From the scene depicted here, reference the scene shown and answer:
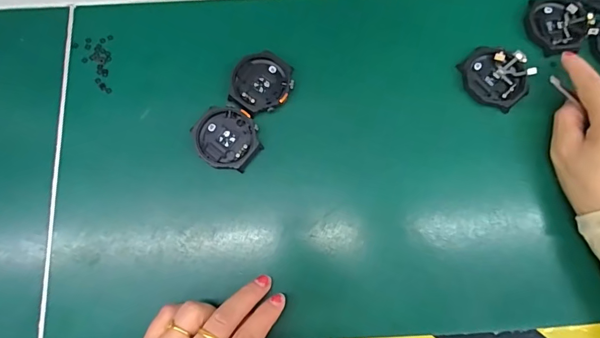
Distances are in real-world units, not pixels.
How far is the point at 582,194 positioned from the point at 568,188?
0.01 m

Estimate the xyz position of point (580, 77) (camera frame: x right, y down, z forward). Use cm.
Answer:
(21.2, -7.0, 30.2)

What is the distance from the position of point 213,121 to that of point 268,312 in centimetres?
15.2

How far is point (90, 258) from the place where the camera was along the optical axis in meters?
0.30

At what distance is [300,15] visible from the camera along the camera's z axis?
1.152ft

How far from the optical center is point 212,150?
317 mm

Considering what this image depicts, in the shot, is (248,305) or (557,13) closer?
(248,305)

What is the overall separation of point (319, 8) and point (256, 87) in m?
0.10

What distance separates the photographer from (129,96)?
32.9 centimetres

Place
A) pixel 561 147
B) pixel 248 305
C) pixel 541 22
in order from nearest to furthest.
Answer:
pixel 248 305 → pixel 561 147 → pixel 541 22

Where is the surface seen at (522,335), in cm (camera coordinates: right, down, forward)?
(15.8, 11.8, 29.5)

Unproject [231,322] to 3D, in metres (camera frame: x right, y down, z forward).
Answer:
(-0.045, 0.099, 0.262)

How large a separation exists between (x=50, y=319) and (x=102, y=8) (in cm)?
26.1

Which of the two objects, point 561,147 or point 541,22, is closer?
point 561,147

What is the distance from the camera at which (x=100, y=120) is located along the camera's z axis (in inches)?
12.57

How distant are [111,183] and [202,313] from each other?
0.13 meters

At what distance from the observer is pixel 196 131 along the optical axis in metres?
0.31

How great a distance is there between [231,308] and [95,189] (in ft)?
0.48

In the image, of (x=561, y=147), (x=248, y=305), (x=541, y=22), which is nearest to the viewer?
(x=248, y=305)

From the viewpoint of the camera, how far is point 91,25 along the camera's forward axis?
341mm

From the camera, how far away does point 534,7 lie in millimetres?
341

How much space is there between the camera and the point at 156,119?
32.8 cm
